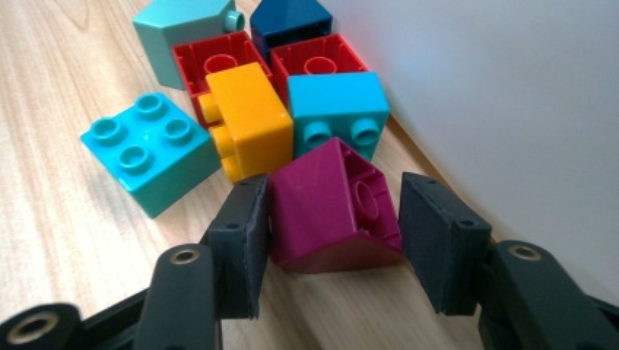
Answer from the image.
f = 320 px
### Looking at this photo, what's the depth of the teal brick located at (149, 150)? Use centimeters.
10.1 cm

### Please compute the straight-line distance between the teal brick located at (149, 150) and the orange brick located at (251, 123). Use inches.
1.4 in

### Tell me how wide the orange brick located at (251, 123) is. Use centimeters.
2.4 cm

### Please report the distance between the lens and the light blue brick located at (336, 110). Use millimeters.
101 mm

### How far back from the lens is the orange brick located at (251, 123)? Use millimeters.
96 mm

